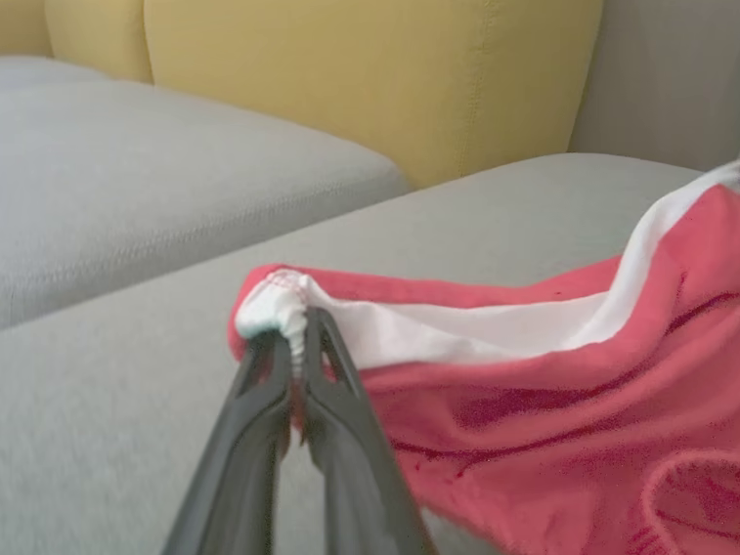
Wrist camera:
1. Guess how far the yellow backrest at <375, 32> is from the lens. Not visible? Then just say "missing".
approximately 730mm
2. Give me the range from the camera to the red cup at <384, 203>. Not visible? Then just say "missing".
missing
